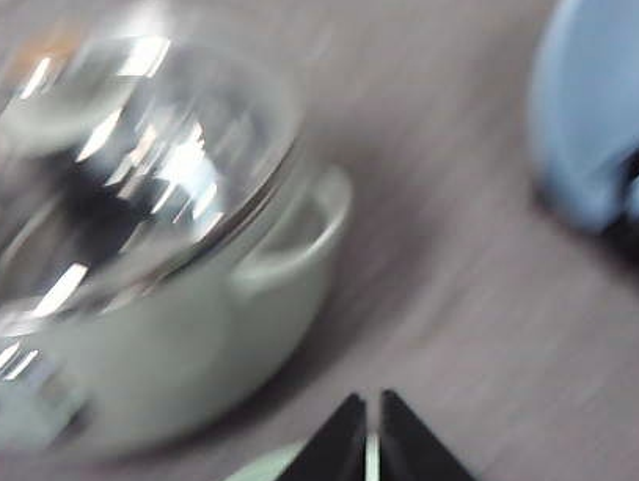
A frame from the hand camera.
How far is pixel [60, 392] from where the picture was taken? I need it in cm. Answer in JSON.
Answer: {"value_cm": 35.5}
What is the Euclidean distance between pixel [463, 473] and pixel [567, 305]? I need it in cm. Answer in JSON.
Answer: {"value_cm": 39.3}
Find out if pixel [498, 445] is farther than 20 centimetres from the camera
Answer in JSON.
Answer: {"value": true}
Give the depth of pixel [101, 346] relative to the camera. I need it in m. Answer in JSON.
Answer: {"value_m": 0.344}
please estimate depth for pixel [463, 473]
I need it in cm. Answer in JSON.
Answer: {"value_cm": 9.4}
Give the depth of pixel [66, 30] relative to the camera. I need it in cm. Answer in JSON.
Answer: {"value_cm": 83.2}
